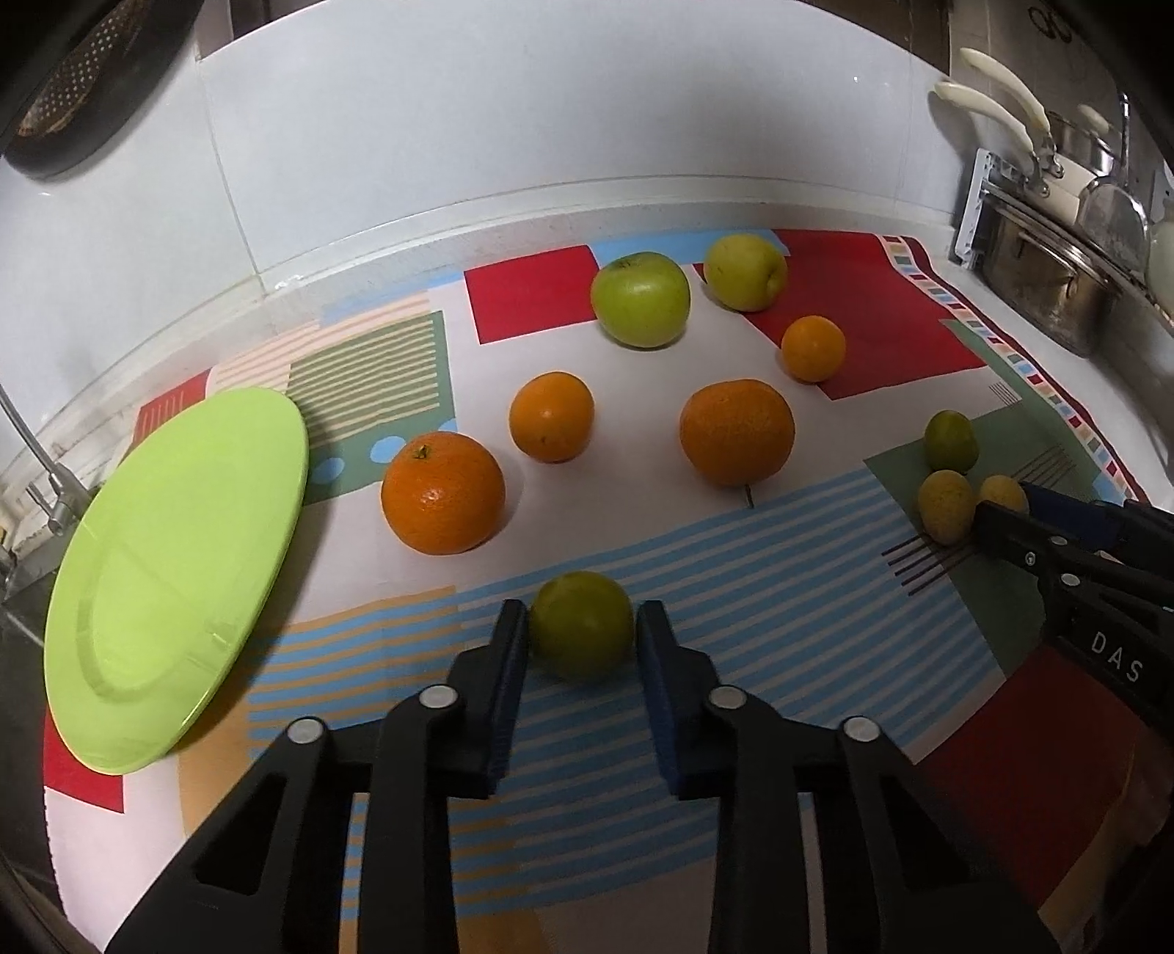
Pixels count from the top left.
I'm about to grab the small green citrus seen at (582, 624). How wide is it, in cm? Probably around 2.7 cm.
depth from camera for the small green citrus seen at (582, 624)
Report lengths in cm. I'd say 10.7 cm.
